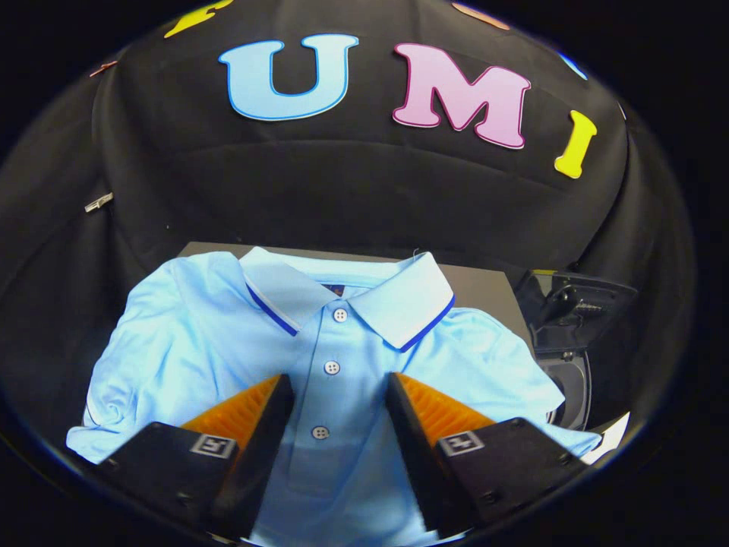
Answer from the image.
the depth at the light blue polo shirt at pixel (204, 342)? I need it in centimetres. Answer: Looking through the camera, the light blue polo shirt at pixel (204, 342) is about 13.8 centimeters away.
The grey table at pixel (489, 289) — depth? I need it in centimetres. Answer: From the lens, the grey table at pixel (489, 289) is about 23.8 centimeters away.
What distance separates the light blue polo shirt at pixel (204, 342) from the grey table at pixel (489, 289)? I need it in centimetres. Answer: The distance separating the light blue polo shirt at pixel (204, 342) and the grey table at pixel (489, 289) is roughly 26.2 centimeters.
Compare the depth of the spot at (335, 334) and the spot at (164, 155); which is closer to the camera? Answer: In the depth comparison of the spot at (335, 334) and the spot at (164, 155), the closer one is the spot at (335, 334).
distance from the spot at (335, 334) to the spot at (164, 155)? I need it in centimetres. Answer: The distance of the spot at (335, 334) from the spot at (164, 155) is about 77.6 centimeters.
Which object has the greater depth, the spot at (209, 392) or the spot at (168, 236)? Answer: Checking the spot at (209, 392) against the spot at (168, 236), the farther from the camera turns out to be the spot at (168, 236).
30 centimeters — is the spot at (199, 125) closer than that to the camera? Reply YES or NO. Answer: NO.
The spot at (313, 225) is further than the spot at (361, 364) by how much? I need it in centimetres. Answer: The additional distance from the camera to the spot at (313, 225), beyond the spot at (361, 364), is 56.4 centimeters.
